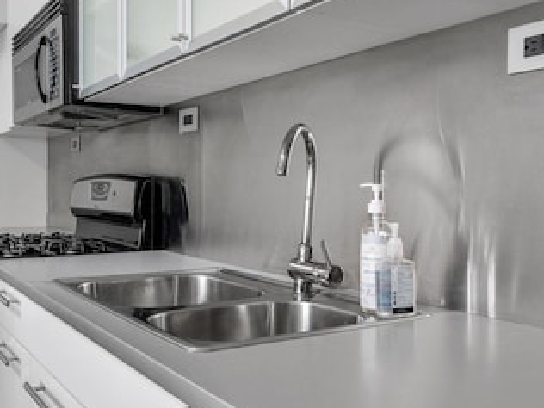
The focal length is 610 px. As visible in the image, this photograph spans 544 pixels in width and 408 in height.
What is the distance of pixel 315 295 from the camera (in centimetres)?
141

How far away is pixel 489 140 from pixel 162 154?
1372 millimetres

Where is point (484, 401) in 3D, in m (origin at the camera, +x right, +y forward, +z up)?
(0.23, 0.75, -0.22)

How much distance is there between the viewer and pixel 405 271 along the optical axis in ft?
3.95

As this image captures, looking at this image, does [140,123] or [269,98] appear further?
[140,123]

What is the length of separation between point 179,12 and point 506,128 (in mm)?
754

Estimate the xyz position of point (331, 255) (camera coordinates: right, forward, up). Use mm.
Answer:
(140, 1552, -123)

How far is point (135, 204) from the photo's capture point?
2188 millimetres

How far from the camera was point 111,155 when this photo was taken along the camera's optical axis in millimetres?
2690

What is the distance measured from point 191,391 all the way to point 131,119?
1801 mm

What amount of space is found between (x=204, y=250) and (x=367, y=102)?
33.6 inches

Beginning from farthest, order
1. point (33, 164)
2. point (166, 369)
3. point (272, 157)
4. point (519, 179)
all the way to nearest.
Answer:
point (33, 164)
point (272, 157)
point (519, 179)
point (166, 369)

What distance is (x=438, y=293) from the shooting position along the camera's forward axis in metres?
1.30

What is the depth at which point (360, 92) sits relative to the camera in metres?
1.46

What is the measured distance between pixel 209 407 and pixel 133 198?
1.52 meters

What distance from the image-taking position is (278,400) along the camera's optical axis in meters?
0.74

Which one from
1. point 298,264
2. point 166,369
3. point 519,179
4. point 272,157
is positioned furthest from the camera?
point 272,157

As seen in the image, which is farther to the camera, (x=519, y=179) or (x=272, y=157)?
(x=272, y=157)

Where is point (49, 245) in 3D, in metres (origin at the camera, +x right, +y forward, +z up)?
(-0.84, 2.24, -0.16)

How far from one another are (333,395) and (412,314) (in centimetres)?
49

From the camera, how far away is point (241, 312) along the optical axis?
4.52 ft

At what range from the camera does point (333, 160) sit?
5.04 ft

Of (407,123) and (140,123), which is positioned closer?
(407,123)
